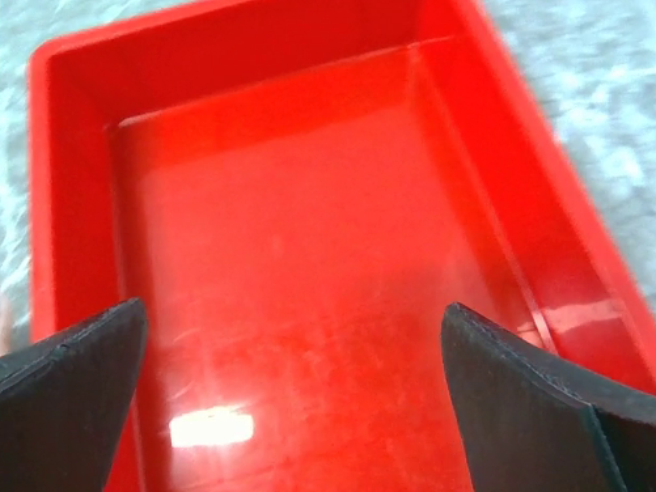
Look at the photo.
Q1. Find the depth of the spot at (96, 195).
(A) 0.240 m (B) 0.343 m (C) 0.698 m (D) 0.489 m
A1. (B) 0.343 m

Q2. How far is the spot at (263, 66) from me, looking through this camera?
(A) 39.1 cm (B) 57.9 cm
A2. (A) 39.1 cm

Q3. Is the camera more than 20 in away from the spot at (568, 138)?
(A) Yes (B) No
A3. (B) No

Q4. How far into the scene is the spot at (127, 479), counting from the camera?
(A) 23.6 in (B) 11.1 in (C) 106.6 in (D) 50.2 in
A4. (B) 11.1 in

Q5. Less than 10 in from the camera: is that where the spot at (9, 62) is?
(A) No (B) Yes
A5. (A) No

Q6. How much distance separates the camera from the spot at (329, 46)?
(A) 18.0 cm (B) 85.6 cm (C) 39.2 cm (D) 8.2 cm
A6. (C) 39.2 cm

